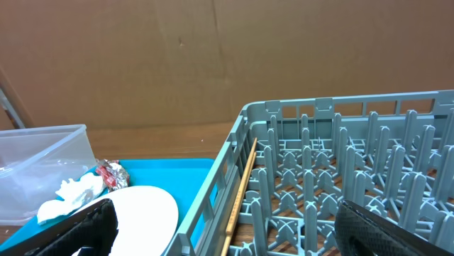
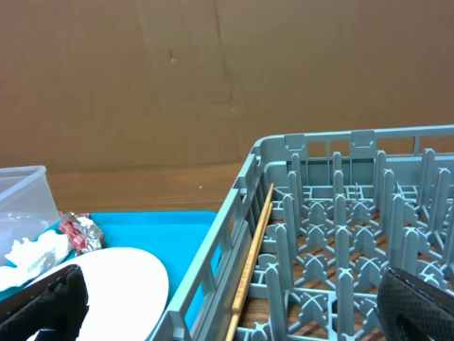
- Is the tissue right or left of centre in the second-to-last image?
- Left
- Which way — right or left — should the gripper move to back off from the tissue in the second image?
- Right
